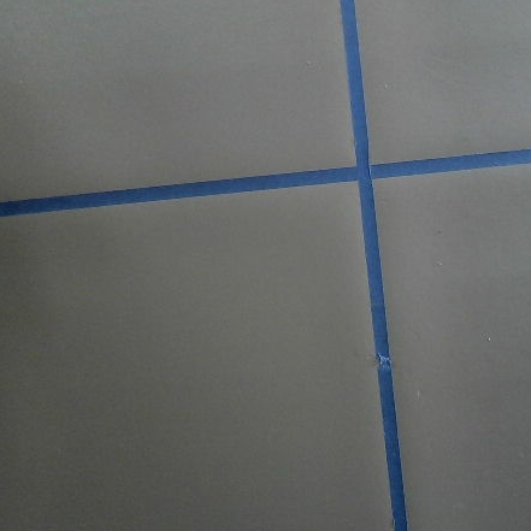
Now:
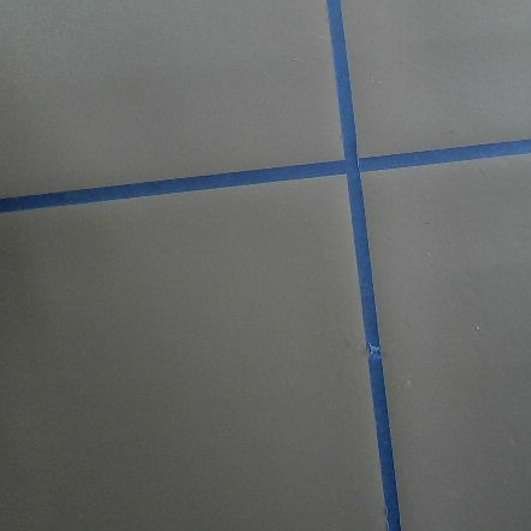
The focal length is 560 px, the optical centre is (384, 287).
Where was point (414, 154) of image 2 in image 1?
[427, 161]
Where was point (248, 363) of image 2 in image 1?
[255, 371]
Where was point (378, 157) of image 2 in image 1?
[390, 164]
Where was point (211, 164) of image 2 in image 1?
[219, 169]
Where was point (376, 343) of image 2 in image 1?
[385, 353]
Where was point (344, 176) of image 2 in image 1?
[356, 183]
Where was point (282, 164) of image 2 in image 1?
[292, 170]
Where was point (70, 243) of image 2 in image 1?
[75, 248]
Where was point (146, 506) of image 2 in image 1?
[150, 515]
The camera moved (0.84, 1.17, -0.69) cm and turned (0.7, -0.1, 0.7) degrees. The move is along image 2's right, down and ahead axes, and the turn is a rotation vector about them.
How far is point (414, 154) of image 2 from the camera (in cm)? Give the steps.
Same point in image 1: (427, 161)
Lens distortion: small
With the camera's turn undone = (427, 161) rotated by (-0.7, 0.1, -0.7) degrees = (426, 168)
Parallax in y = 168 - 154 = 14 px
Pixels from centre = 168 - 287 = -119 px
Depth = (focal length * move down - pixels from centre * move ahead) / parallax = (560 * 1.17 - (-119) * (-0.69)) / 14 = (655.2 - 82.11) / 14 = 573.09 / 14 = 40.9 cm
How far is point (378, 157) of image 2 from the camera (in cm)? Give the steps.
Same point in image 1: (390, 164)
Lens distortion: small
With the camera's turn undone = (390, 164) rotated by (-0.7, 0.1, -0.7) degrees = (390, 171)
Parallax in y = 171 - 157 = 14 px
Pixels from centre = 171 - 287 = -116 px
Depth = (focal length * move down - pixels from centre * move ahead) / parallax = (560 * 1.17 - (-116) * (-0.69)) / 14 = (655.2 - 80.04) / 14 = 575.16 / 14 = 41.1 cm
